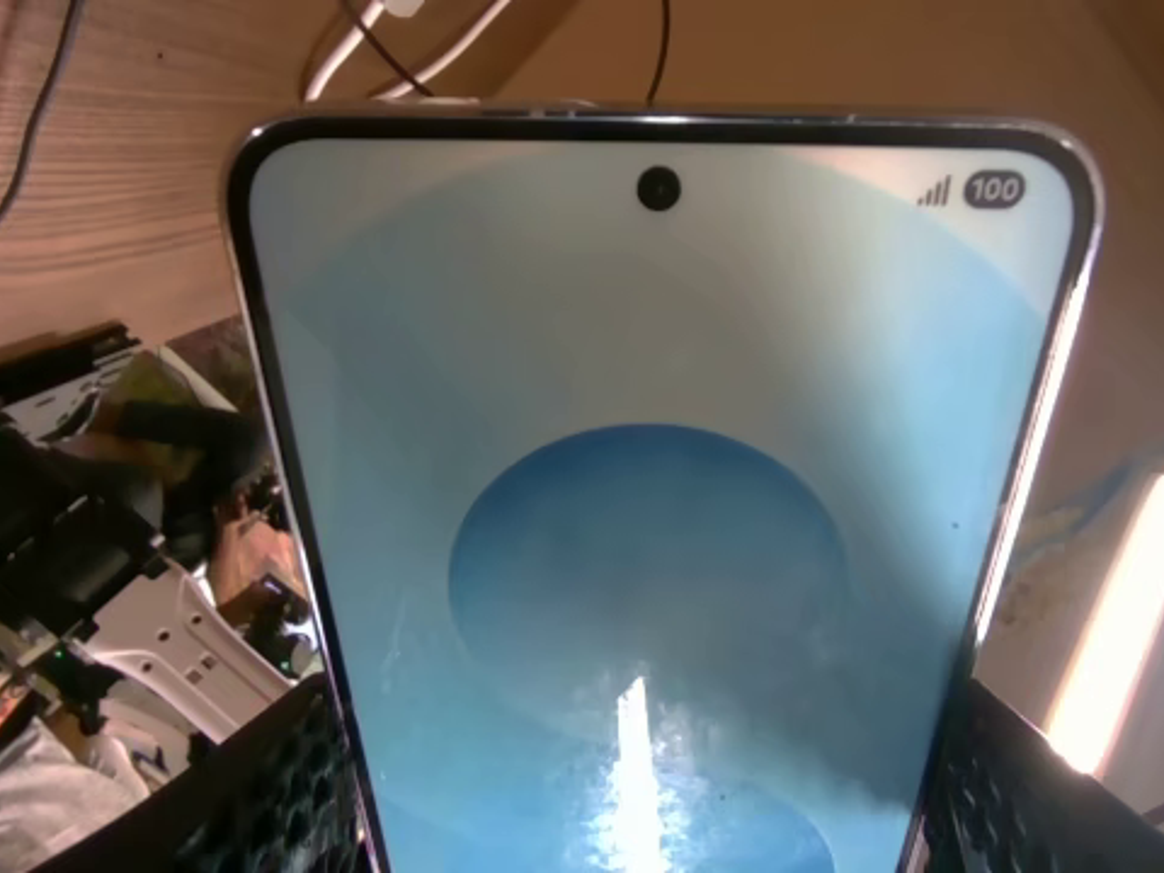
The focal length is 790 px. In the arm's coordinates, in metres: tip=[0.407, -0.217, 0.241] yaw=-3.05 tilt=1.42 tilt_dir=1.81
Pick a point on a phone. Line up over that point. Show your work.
Phone: pixel (663, 343)
Where the gripper would land: (631, 717)
Error right in the image ≈ 0.036 m
Error up in the image ≈ 0.016 m
Image right, in the arm's axes = (cos(yaw), sin(yaw)) = (cos(-3.05), sin(-3.05)) = (-0.996, -0.091)
Image up, in the arm's axes = (-sin(yaw), cos(yaw)) = (0.091, -0.996)
Move = error right × image right + error up × image up = 0.036 × (-0.996, -0.091) + 0.016 × (0.091, -0.996) = (-0.034, -0.019) m
New position = tip + move = (0.407, -0.217) + (-0.034, -0.019) = (0.373, -0.236) m
Distance to move = √((-0.034)² + (-0.019)²) = 0.039 m
Already lined up (within 0.02 m)? 0.039 ≥ 0.02, so no
